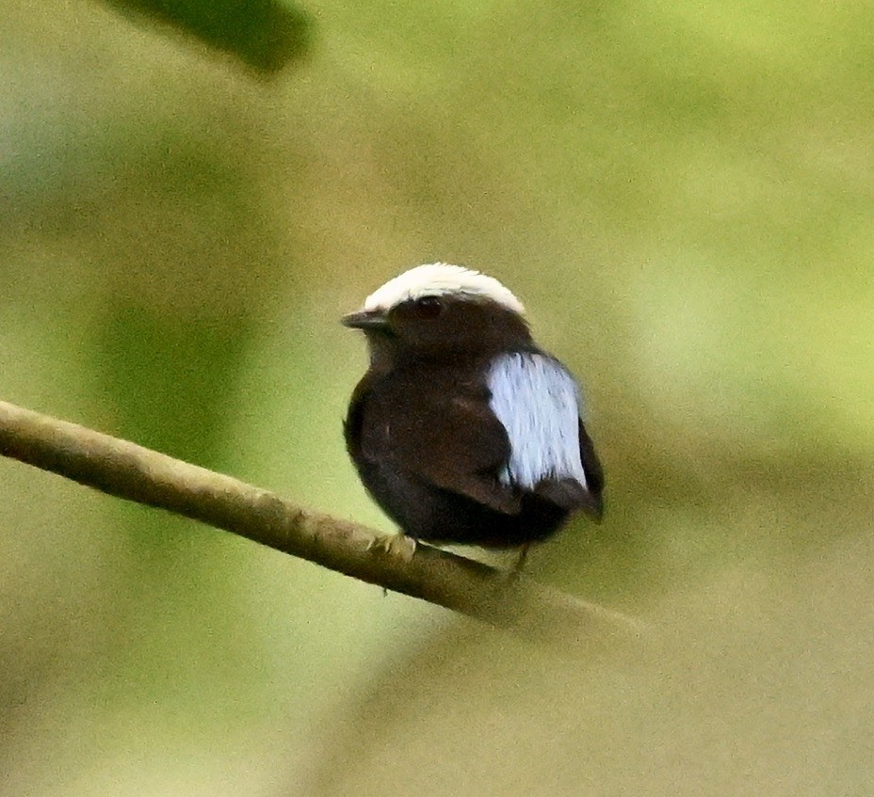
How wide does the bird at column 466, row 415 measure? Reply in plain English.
Best guess: 4.7 cm.

